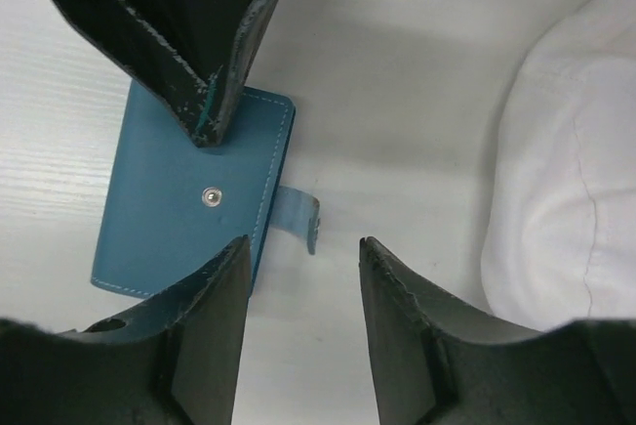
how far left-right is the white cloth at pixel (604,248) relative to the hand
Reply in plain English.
About 144 mm to the right, I think.
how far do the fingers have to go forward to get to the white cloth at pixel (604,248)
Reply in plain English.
About 26 mm, forward only.
